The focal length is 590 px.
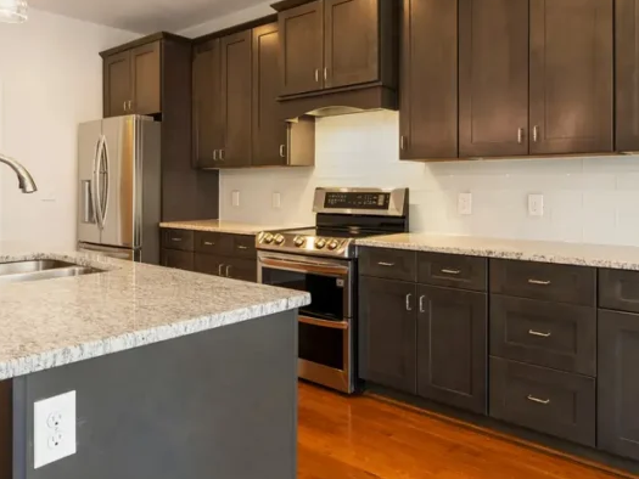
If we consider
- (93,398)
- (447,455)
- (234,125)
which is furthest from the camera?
(234,125)

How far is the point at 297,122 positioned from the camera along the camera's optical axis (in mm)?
4045

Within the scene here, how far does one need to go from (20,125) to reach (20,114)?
0.09 m

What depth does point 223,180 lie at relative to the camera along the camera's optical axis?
4977 millimetres

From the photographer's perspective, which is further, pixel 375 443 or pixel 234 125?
pixel 234 125

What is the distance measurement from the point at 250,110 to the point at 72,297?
9.65 ft

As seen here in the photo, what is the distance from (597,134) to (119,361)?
231cm

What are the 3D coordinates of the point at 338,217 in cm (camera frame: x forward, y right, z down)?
(390, 12, -16)

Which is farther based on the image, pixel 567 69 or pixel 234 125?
pixel 234 125

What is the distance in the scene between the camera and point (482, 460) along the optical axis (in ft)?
8.54

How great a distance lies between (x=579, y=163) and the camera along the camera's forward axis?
299cm

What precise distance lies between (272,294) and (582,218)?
2062 mm

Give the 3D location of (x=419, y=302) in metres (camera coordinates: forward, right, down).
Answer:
(3.01, 0.50, 0.31)

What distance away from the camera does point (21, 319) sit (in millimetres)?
1271

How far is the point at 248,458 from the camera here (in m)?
1.49

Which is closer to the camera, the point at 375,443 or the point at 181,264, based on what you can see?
the point at 375,443

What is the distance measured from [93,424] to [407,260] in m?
2.10

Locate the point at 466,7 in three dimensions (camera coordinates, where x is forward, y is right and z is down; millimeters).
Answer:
(3019, 765, -1214)

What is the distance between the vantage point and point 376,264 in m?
3.17

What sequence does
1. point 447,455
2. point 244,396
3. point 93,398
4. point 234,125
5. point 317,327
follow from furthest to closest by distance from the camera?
point 234,125
point 317,327
point 447,455
point 244,396
point 93,398

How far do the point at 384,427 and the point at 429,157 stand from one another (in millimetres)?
1440

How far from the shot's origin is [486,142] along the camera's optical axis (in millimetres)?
3010

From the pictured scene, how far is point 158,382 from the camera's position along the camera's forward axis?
127cm
